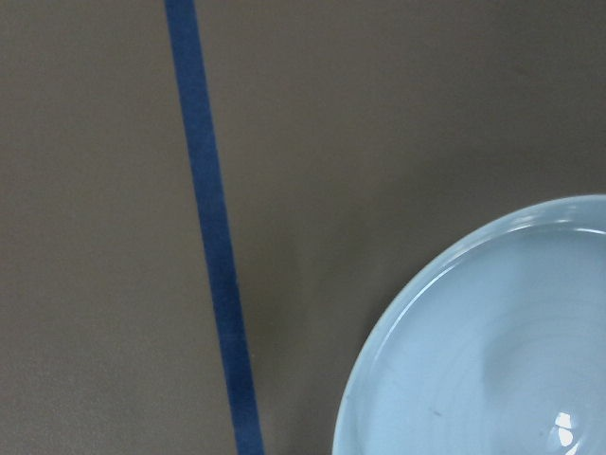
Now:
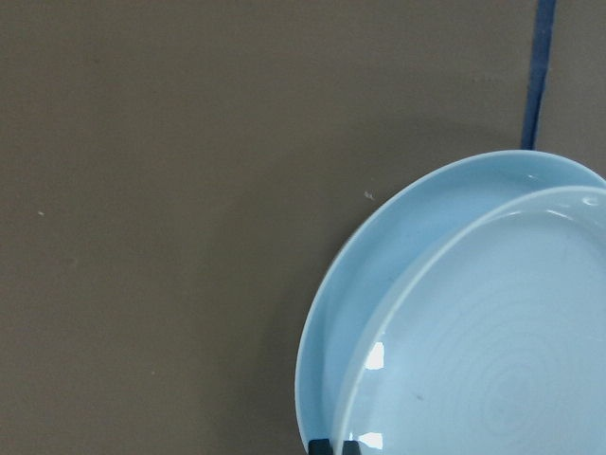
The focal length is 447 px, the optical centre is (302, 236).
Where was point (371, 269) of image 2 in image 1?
out of view
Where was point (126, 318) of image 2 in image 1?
out of view
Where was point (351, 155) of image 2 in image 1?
out of view
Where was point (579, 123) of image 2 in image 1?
out of view
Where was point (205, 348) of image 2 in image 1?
out of view
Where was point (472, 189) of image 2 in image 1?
out of view
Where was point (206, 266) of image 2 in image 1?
out of view
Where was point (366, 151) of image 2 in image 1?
out of view
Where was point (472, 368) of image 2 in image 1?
out of view
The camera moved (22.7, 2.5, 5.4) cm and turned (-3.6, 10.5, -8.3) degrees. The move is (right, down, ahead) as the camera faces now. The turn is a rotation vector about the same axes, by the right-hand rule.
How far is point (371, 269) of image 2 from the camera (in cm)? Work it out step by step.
Match in image 1: out of view, so can't triangulate
Depth by eye ≈ 18.5 cm
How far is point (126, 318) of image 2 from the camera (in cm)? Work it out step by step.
Match in image 1: out of view, so can't triangulate
Depth by eye ≈ 17.4 cm
